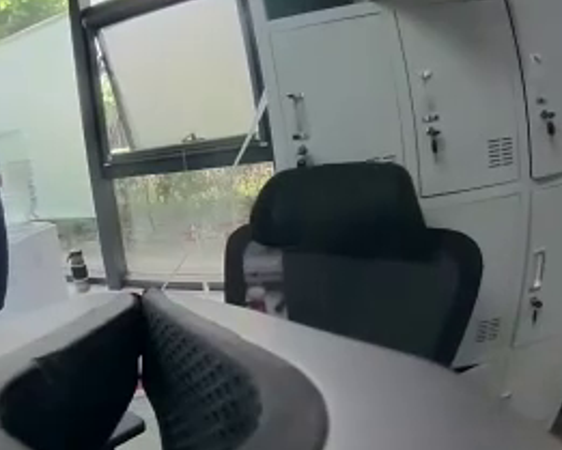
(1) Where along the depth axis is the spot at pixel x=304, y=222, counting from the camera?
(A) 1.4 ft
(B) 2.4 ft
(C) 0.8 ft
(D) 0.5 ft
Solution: (B) 2.4 ft
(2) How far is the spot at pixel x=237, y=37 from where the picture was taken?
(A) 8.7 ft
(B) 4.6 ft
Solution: (B) 4.6 ft
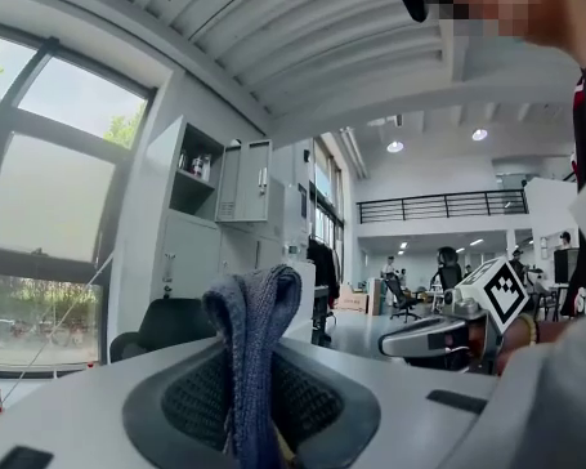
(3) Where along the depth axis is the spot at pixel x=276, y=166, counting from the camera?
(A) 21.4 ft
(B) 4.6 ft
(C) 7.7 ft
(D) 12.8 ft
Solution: (C) 7.7 ft
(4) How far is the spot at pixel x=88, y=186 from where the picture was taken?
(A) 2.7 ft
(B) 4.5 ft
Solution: (A) 2.7 ft
